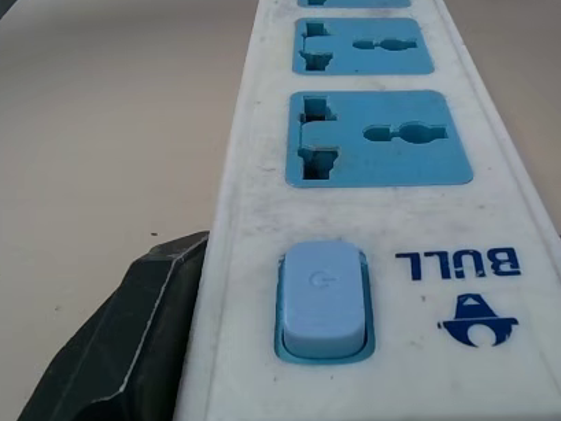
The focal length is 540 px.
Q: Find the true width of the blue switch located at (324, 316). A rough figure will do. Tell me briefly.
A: Roughly 1 cm.
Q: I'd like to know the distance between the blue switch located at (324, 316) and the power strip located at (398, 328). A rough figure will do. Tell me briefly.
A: About 1 cm, straight-line.
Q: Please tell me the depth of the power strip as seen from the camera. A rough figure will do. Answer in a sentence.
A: The camera is 7 cm from the power strip.
